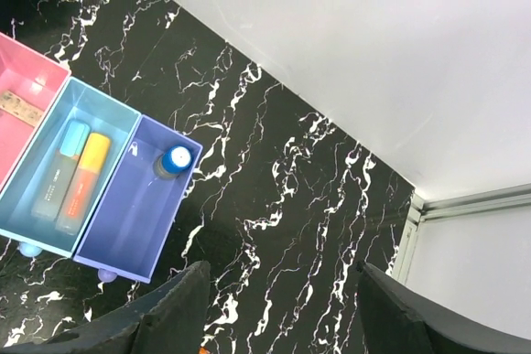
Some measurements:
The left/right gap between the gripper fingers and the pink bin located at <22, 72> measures twenty-eight centimetres left.
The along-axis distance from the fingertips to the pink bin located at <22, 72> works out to twenty-nine centimetres.
